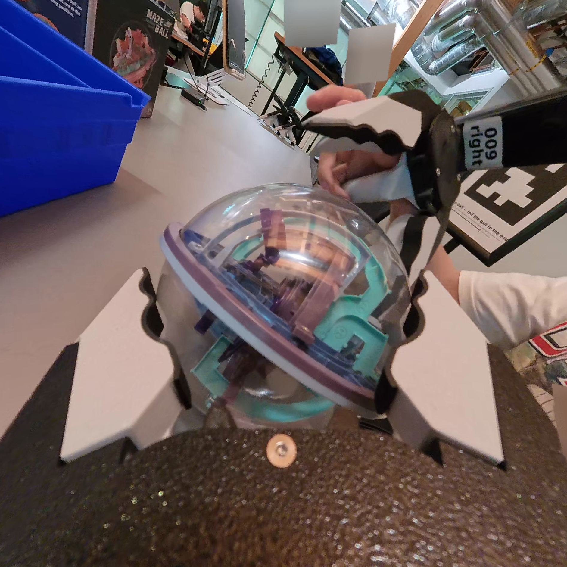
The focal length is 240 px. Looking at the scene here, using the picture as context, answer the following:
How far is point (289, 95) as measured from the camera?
8.089ft

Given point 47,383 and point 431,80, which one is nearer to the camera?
point 47,383

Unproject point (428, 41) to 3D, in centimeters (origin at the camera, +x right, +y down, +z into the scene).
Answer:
(219.5, -368.4, 370.8)

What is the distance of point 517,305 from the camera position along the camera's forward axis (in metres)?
0.327

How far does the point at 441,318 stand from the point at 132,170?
390 mm

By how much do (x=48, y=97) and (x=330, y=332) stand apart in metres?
0.226

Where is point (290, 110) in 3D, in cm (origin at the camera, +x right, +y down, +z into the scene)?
(4.2, -104.8, 147.5)

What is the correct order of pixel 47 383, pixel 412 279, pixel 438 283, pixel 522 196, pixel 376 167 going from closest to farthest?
pixel 47 383
pixel 438 283
pixel 412 279
pixel 376 167
pixel 522 196

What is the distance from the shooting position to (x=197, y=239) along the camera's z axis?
0.110 m

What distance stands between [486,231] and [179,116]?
80.5 centimetres

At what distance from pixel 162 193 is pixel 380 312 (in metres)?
0.332

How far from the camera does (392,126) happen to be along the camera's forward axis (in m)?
0.159

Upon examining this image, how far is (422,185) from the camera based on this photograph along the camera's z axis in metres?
0.202

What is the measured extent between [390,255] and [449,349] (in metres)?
0.060

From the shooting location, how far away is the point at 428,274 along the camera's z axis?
0.117 metres

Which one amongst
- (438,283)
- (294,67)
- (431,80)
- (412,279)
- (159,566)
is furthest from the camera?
(431,80)

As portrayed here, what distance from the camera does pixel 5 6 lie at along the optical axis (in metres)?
0.217

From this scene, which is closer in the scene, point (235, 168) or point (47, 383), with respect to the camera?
point (47, 383)

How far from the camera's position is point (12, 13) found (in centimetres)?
21.9

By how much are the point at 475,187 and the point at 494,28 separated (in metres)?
3.297

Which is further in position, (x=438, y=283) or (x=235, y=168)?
(x=235, y=168)

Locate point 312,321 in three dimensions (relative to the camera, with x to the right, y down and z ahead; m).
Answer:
(0.011, 0.015, 0.097)

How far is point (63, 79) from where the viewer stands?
240 mm
